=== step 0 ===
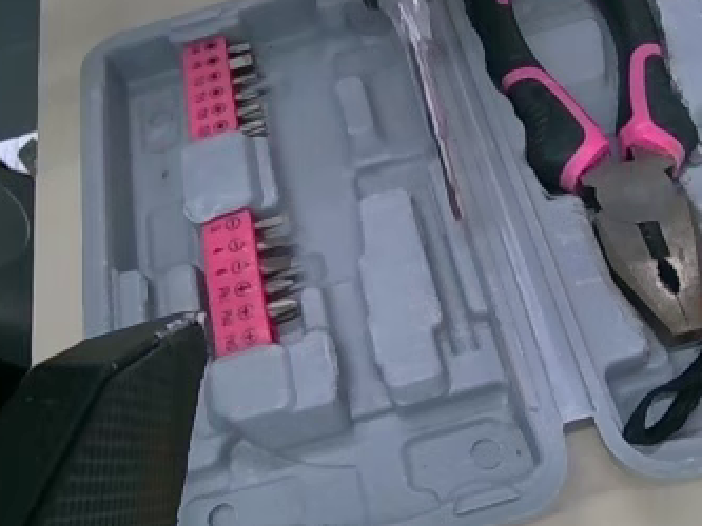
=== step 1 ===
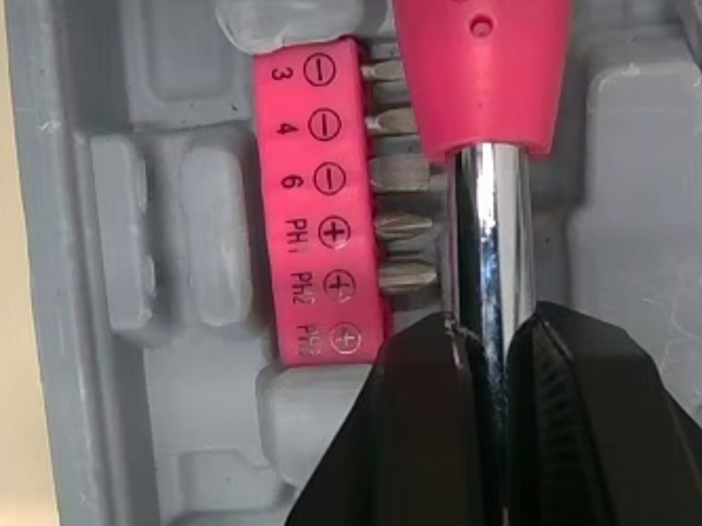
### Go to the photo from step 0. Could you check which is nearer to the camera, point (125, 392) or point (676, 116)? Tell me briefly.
Looks like point (125, 392).

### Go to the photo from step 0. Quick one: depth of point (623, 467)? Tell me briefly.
Point (623, 467) sits about 19.9cm away.

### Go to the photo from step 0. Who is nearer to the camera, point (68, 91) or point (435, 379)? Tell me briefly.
Point (435, 379), by the look of it.

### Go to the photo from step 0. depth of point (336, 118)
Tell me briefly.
About 26.8cm from the camera.

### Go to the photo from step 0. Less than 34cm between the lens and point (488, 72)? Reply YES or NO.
YES.

